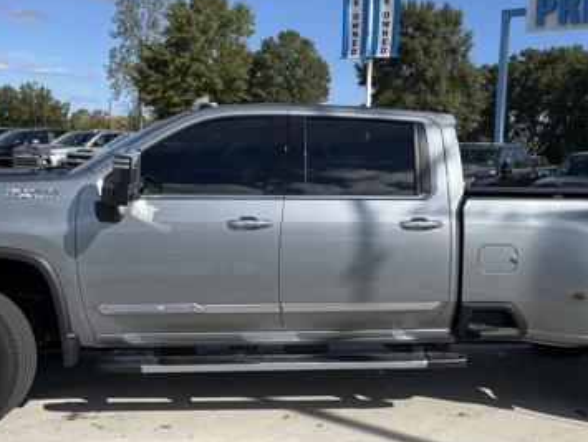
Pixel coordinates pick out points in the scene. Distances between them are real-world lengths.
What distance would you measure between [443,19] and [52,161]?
3671 cm

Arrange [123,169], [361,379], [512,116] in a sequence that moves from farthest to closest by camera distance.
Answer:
1. [512,116]
2. [361,379]
3. [123,169]

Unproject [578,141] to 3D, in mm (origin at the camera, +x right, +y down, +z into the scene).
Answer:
(22382, -6244, 66151)

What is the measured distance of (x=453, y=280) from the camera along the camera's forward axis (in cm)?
495

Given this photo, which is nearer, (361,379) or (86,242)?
(86,242)

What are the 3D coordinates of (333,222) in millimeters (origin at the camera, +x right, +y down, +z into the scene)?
(225, 9, 4846)

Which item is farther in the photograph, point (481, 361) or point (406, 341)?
point (481, 361)

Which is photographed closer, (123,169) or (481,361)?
(123,169)

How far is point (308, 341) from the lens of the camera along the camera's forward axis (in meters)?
4.98

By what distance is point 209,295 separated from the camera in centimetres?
485

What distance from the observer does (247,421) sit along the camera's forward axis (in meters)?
5.12

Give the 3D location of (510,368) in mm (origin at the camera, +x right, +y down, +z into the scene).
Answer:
(1629, 1107, 6400)

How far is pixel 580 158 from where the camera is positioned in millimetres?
16041

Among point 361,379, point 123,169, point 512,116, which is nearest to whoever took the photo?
point 123,169

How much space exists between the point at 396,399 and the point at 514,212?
1.52 meters

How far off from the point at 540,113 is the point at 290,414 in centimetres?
6845

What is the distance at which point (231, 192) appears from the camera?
490 cm

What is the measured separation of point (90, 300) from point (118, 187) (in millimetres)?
697

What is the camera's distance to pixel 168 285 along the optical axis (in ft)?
15.8

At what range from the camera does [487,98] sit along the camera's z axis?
202ft

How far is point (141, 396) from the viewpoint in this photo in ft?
18.4

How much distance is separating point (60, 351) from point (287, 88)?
219 feet

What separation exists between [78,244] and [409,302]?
188 cm
